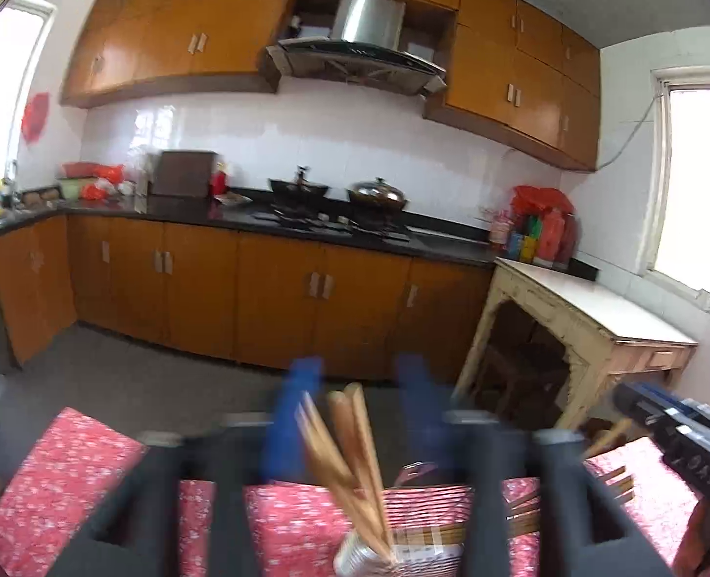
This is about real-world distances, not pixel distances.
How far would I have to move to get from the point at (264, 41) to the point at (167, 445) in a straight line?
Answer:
I get 1.62 m.
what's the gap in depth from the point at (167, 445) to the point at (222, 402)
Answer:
The point at (222, 402) is 1.10 m farther back.
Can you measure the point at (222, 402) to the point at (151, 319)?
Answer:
roughly 0.59 m
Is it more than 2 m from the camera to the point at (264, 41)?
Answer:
no
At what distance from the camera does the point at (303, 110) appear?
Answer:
Roughly 1.51 m.
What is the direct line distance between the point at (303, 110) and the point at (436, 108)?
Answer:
~0.75 m
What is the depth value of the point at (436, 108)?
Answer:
I'd say 1.34 m.
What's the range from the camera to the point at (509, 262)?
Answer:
Around 1.22 m.
